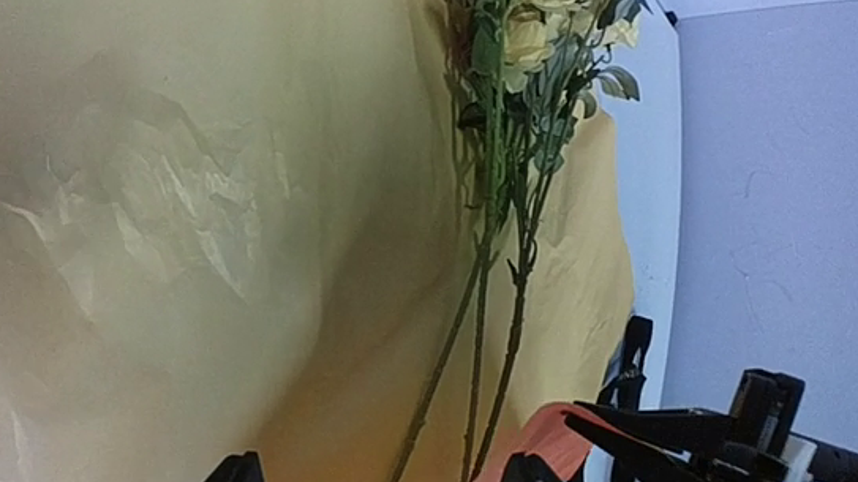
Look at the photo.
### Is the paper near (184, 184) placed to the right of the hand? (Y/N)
N.

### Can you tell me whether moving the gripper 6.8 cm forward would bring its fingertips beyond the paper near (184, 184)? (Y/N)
N.

